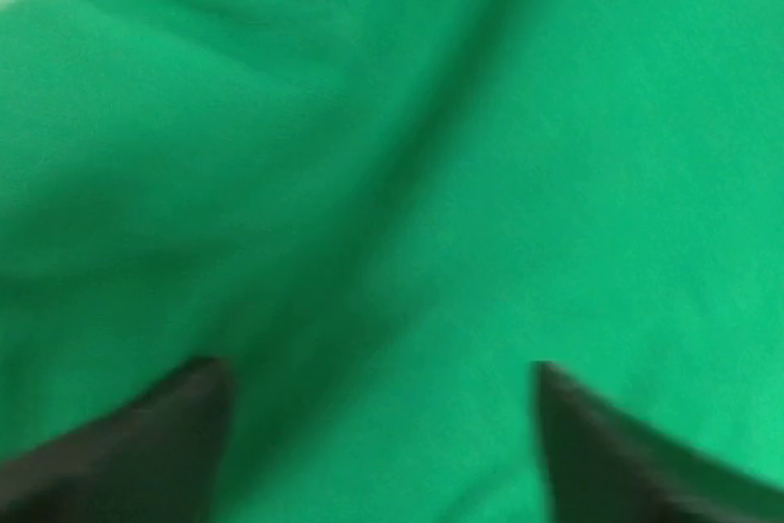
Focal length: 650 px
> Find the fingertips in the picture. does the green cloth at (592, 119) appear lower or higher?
higher
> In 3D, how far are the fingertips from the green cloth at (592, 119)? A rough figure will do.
10cm
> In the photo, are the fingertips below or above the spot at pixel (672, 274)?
below
